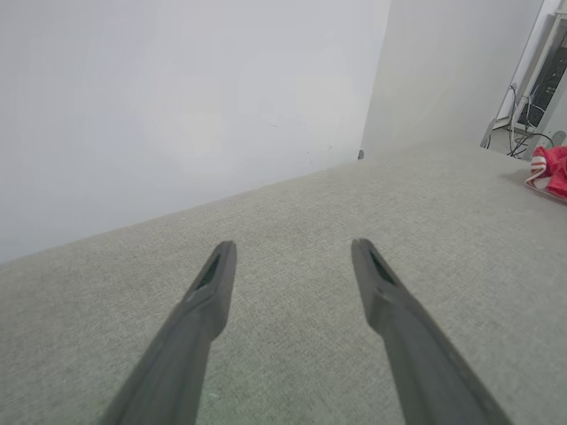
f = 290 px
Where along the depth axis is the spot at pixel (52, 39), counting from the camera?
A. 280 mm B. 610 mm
A
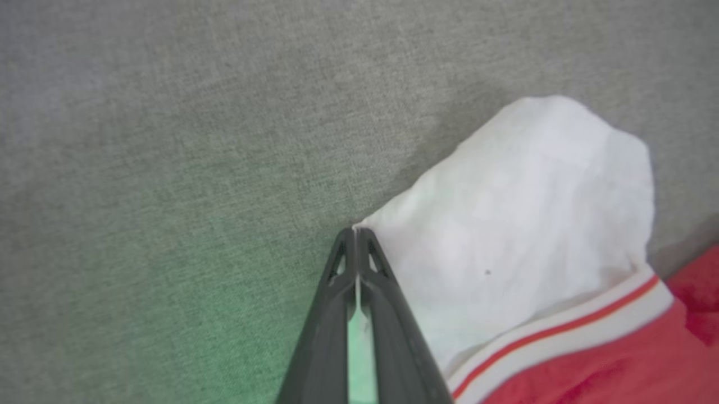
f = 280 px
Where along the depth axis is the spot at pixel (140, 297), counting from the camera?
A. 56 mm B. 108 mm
B
